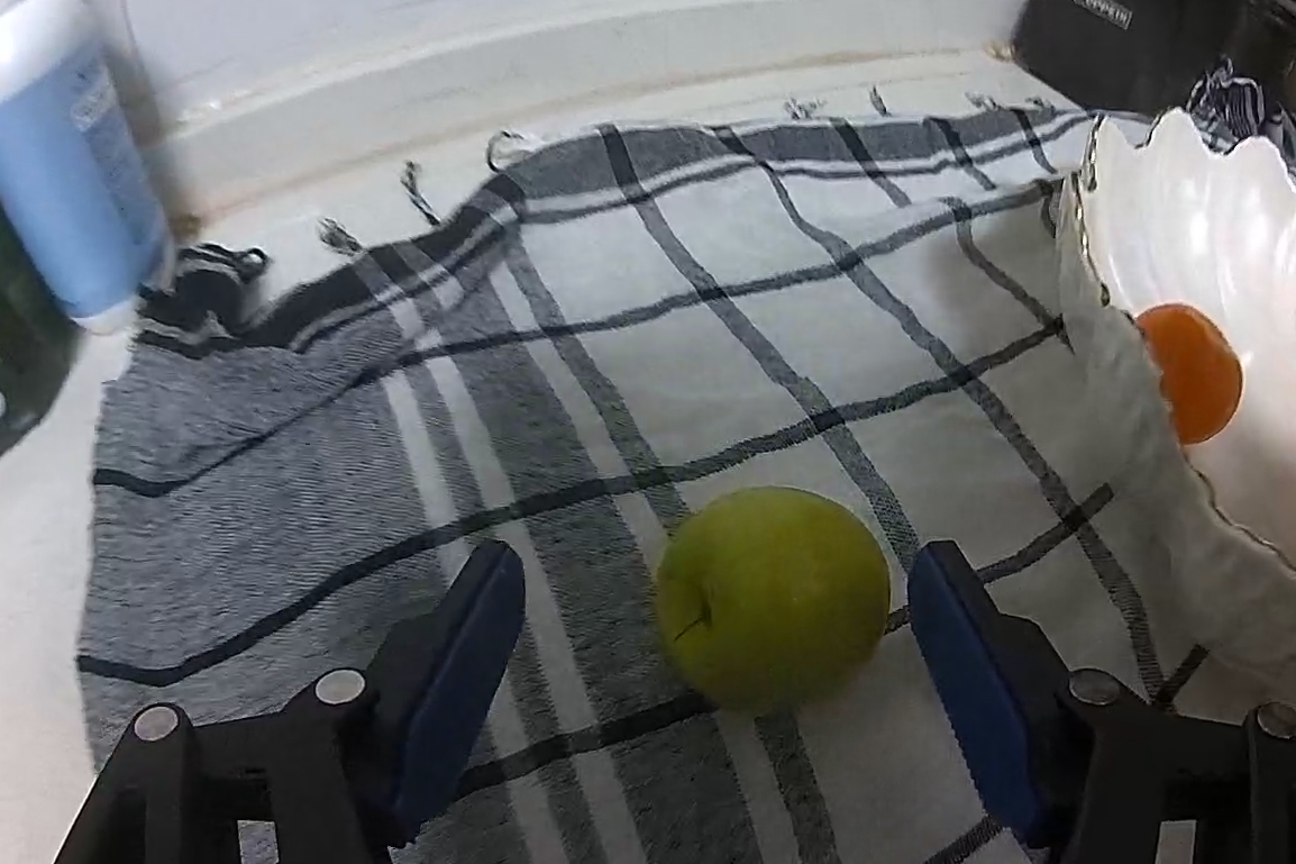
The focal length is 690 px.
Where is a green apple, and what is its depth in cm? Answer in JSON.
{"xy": [769, 584], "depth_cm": 12.2}
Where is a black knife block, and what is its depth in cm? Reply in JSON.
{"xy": [1119, 27], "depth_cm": 33.5}
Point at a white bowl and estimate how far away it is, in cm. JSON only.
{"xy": [1169, 219], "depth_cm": 23.1}
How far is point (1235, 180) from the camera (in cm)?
23.6
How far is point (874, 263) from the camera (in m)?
0.247
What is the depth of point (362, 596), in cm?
15.2
